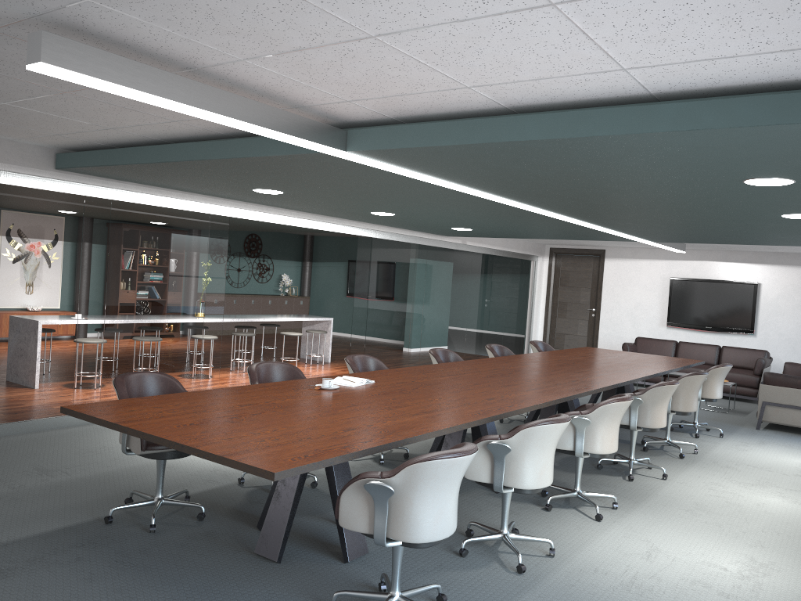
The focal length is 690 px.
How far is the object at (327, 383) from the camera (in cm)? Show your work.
Edge pixels: (315, 385), (339, 388)
True size ≈ 14.3 cm
Size in the image = √((339 - 315)² + (388 - 385)²) = 24 px
Distance = focal length · true size / size in the image = 690 · 14.3 / 24 = 411.1 cm
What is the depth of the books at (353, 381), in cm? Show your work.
Edge pixels: (332, 380), (374, 382)
True size ≈ 26.5 cm
Size in the image = √((374 - 332)² + (382 - 380)²) = 42 px
Distance = focal length · true size / size in the image = 690 · 26.5 / 42 = 435.4 cm
